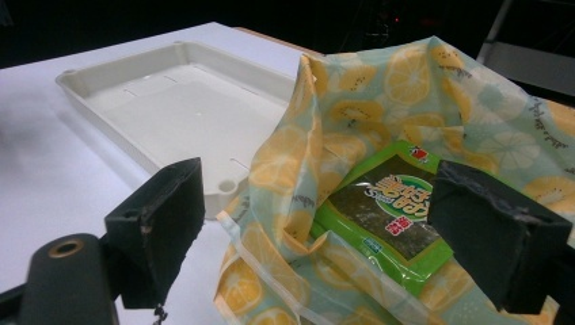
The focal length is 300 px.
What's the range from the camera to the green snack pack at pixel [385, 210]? Roughly 228mm from the viewpoint.
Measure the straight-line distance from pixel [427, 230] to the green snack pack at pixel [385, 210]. I'd say 32mm.
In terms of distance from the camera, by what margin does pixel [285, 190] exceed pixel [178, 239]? The gap is 95mm.
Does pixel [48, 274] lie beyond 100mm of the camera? Nope.
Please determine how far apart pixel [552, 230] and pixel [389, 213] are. About 170mm.
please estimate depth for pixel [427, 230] About 211mm.
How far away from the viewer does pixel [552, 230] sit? It's about 60mm away.
